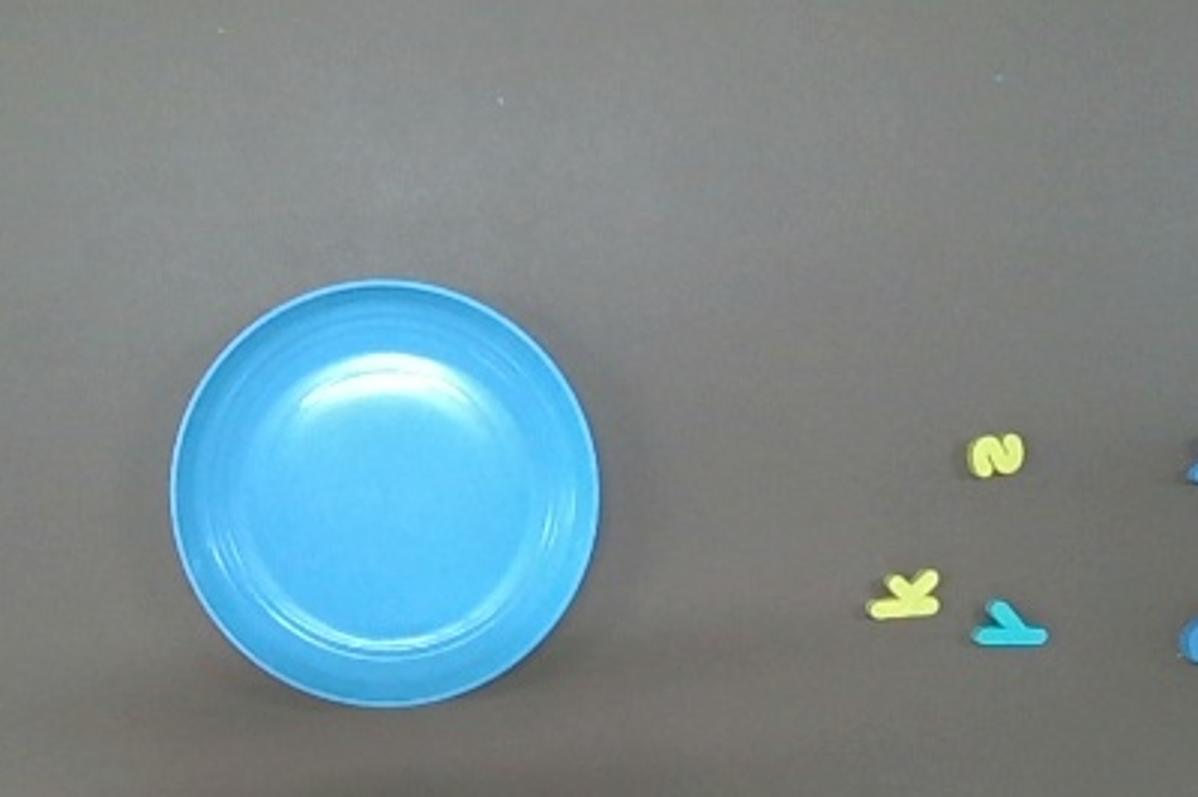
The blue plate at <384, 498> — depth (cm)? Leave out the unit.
55.2
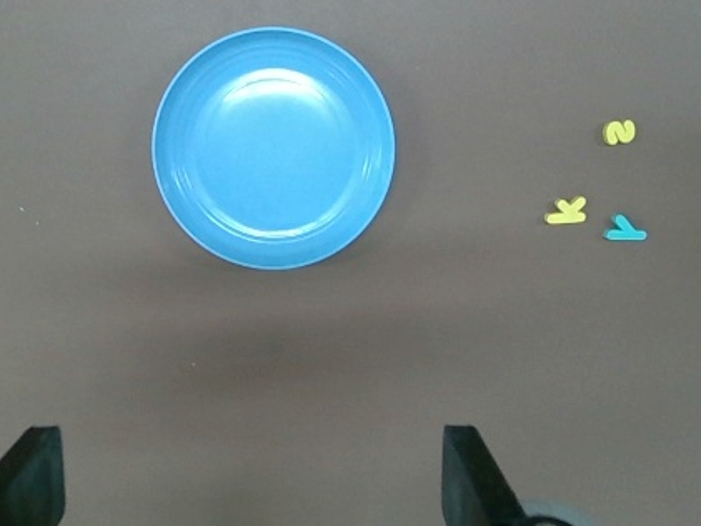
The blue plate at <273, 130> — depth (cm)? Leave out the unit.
53.9
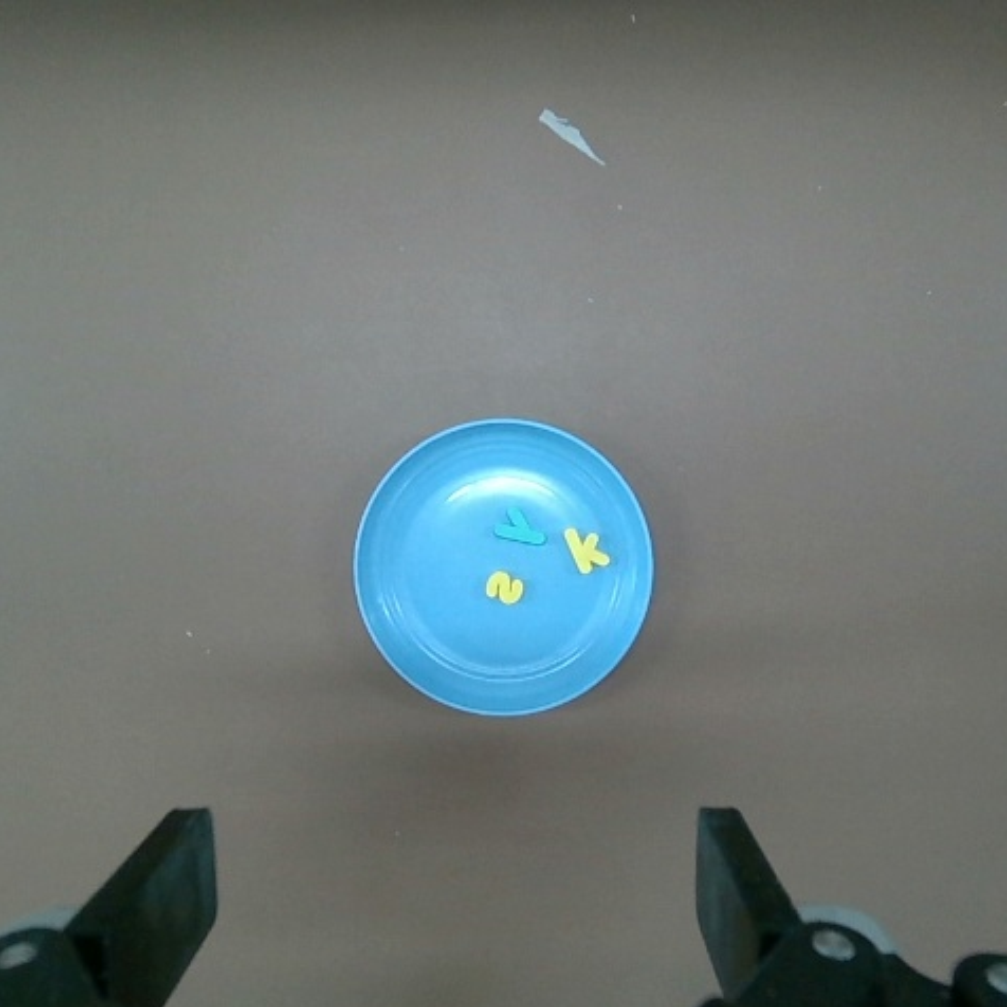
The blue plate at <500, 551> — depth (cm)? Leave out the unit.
55.7
